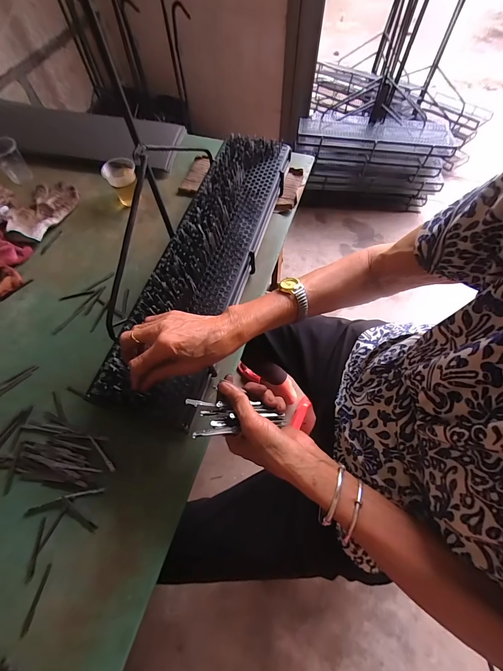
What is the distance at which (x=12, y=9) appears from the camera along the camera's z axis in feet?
3.180

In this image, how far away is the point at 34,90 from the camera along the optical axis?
3.556 ft

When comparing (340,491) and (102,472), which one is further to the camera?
(102,472)

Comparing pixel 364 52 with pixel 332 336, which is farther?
pixel 364 52

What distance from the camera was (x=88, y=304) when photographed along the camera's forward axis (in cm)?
54.8

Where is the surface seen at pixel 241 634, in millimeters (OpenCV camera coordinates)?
(-26, 795, 789)

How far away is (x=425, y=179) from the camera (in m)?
1.349

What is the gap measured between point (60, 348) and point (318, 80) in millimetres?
2119

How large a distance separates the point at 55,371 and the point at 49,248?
11.38 inches

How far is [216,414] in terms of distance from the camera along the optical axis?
0.343 metres

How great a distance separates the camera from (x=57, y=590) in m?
0.357

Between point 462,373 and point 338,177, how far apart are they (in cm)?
138.8

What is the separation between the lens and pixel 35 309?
1.791 ft

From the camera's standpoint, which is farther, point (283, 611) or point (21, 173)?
point (283, 611)

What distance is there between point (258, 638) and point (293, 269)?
4.058 ft

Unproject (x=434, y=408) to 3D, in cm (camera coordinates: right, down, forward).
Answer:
(17.9, 7.1, 29.0)

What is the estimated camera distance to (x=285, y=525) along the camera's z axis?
0.457 m

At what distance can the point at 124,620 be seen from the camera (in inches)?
13.40

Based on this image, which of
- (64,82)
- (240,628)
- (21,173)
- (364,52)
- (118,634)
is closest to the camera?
(118,634)

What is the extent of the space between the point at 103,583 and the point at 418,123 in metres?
1.907

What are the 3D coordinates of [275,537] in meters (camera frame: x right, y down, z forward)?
(0.036, 0.306, 0.449)

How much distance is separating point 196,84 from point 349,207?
38.17 inches

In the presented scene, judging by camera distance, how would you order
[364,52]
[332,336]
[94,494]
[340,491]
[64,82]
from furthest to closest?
[364,52]
[64,82]
[332,336]
[94,494]
[340,491]
